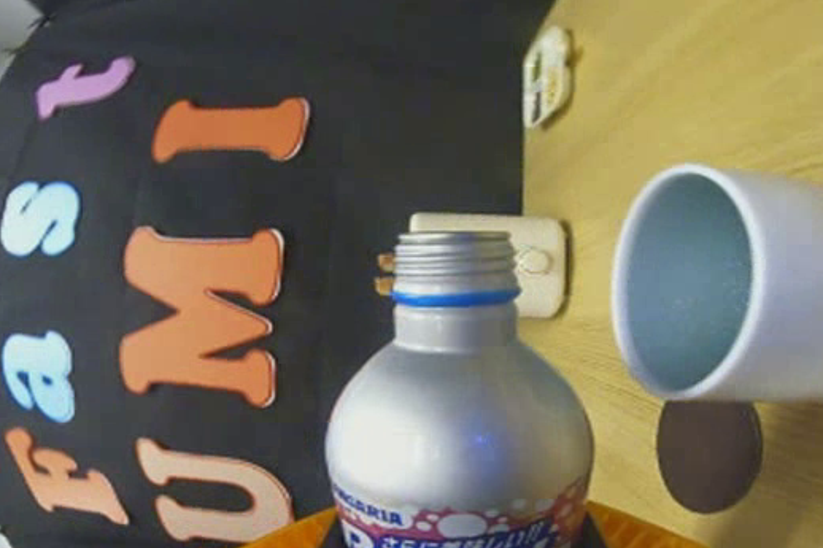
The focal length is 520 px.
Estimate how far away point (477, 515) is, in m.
0.098
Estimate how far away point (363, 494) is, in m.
0.104
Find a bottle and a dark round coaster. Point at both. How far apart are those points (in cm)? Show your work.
Bottle: at (463, 432), depth ≈ 9.9 cm
Dark round coaster: at (703, 488), depth ≈ 20.8 cm
Difference across the image ≈ 13.2 cm
Depth difference = 20.8 − 9.9 = 10.9 cm
Distance = √(difference across the image² + depth difference²) = √(13.2² + 10.9²) = 17.1 cm
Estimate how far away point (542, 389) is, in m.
0.110
